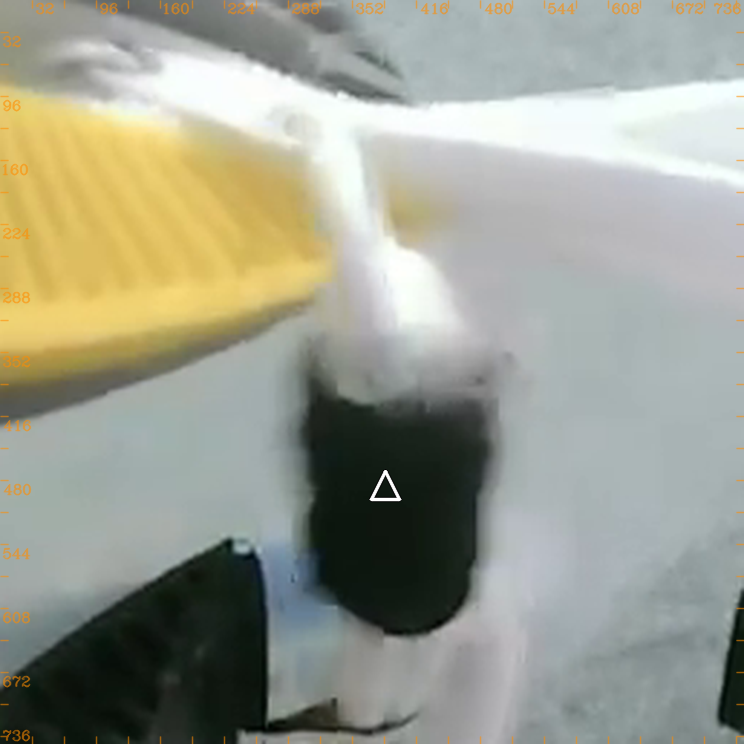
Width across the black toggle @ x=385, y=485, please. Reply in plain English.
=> The width of the black toggle @ x=385, y=485 is 1.6 cm.
